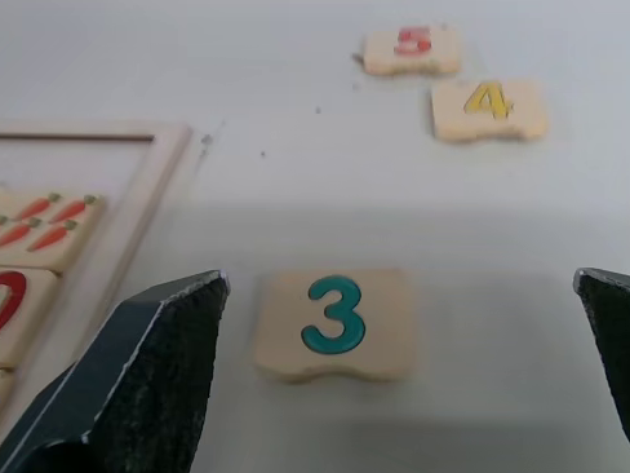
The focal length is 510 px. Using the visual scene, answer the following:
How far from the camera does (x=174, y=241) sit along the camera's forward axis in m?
0.144

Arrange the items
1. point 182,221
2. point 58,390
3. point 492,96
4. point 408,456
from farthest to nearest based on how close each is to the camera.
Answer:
point 492,96 → point 182,221 → point 408,456 → point 58,390

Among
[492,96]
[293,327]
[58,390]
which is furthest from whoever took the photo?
[492,96]

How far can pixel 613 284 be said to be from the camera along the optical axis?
3.31 inches

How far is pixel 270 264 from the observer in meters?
0.134

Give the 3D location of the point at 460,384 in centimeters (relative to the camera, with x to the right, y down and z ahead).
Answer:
(3.1, 3.2, 10.6)

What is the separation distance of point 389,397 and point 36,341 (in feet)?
0.278

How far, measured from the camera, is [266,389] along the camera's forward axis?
0.364 feet

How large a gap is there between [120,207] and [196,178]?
0.024 metres

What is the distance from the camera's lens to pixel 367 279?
0.414 ft

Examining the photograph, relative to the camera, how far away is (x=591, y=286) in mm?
90

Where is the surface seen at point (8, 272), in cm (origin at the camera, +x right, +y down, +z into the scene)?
(-8.0, 0.9, 13.6)

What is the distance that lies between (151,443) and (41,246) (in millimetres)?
94

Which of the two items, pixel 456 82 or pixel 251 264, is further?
pixel 456 82

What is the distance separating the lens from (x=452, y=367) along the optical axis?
109 mm

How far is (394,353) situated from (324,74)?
0.118 metres

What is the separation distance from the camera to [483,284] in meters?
0.122

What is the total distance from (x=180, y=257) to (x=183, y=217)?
15 millimetres

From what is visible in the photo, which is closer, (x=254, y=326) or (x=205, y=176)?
(x=254, y=326)

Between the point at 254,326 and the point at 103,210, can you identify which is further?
the point at 103,210

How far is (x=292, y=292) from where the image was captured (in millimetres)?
127

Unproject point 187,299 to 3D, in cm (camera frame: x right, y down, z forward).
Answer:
(-2.1, 1.0, 8.5)
